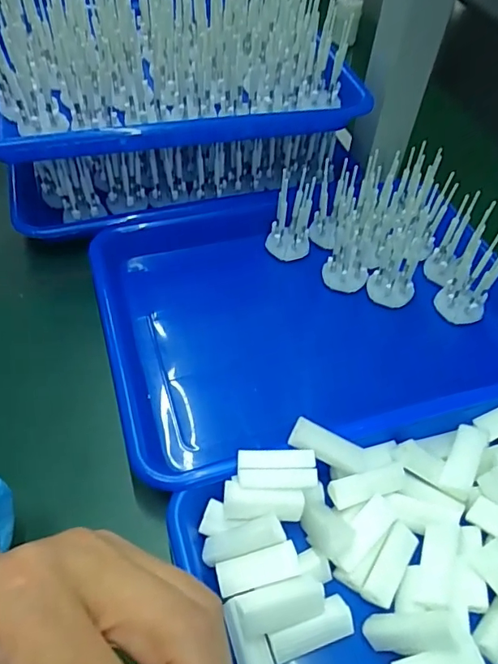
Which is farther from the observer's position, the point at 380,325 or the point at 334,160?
the point at 334,160

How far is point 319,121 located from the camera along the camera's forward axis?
17.09 inches

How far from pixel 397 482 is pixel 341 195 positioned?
261 mm

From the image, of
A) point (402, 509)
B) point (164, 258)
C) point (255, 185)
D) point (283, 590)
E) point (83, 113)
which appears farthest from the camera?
point (255, 185)

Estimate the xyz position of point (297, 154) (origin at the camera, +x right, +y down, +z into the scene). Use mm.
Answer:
(48, -177, 508)

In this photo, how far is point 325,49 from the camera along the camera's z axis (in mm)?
450

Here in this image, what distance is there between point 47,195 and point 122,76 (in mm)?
128

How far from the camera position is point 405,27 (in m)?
0.424

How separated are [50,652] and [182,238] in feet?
1.227

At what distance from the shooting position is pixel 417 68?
0.448 metres

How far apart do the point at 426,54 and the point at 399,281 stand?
19.9cm

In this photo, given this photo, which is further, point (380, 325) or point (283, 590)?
point (380, 325)

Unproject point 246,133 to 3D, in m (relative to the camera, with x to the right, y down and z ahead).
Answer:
(-0.002, -0.165, 0.426)

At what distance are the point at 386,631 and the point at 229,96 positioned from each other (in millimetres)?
400

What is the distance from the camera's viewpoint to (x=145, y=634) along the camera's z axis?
13.0 cm

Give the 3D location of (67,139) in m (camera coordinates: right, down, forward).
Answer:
(-0.135, -0.143, 0.380)

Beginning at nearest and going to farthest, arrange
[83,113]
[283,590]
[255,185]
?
[283,590] → [83,113] → [255,185]

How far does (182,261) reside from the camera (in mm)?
463

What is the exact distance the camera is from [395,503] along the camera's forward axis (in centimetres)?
29.7

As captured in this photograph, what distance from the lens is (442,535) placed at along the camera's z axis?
0.287m

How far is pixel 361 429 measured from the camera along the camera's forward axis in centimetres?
31.9

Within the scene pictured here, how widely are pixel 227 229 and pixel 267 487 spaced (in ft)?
0.859
